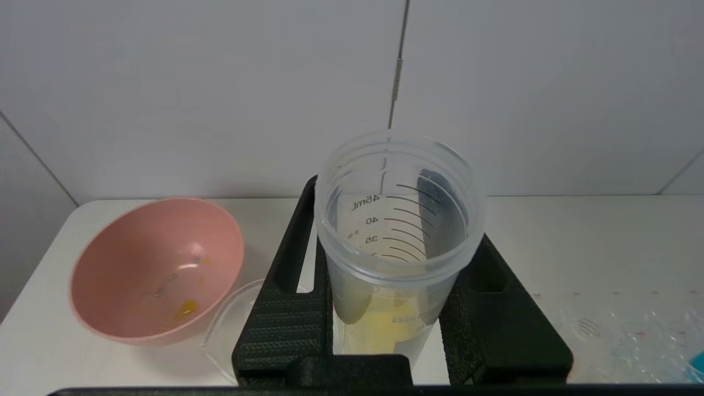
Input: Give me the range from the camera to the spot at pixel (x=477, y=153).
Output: Somewhere near 425mm.
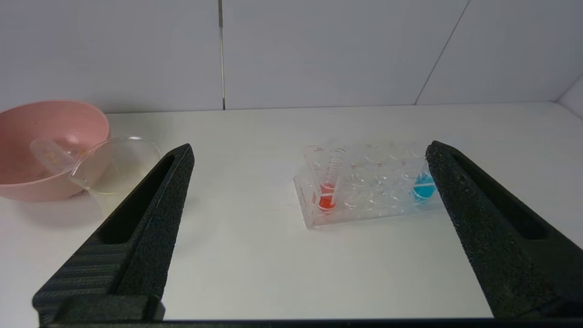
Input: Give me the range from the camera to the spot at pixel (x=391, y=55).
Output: Somewhere near 528mm.
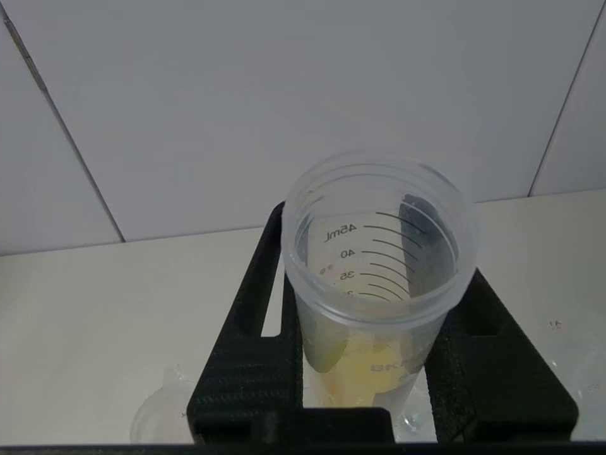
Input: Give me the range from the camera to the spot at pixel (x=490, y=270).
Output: Somewhere near 340mm.
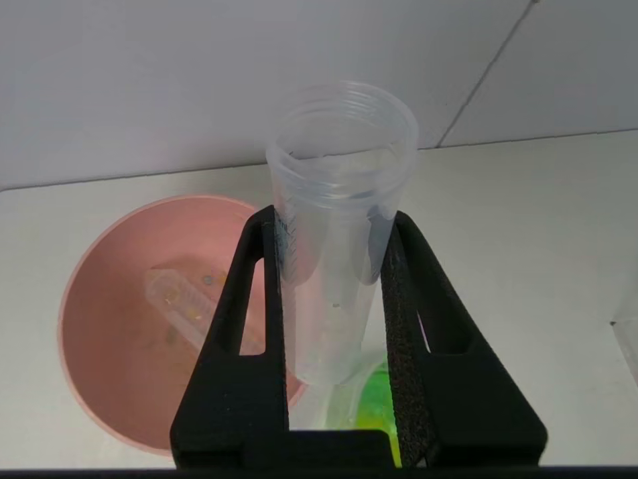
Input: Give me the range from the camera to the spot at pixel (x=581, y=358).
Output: Somewhere near 348mm.
